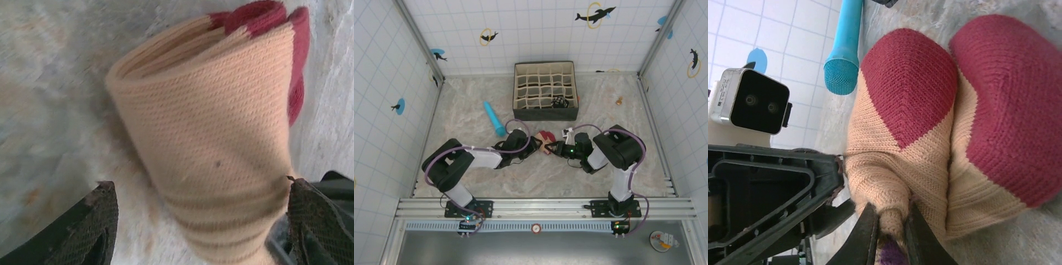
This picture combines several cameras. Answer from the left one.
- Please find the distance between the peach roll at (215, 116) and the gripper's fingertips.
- around 28 mm
